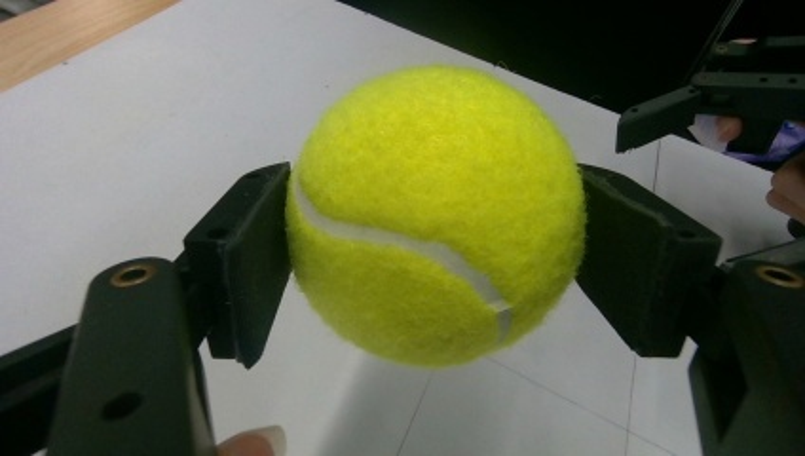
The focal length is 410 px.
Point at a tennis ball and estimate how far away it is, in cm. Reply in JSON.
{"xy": [433, 209], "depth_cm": 7.1}
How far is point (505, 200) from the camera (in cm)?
7.3
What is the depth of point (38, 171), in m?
0.22
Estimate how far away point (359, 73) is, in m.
0.32
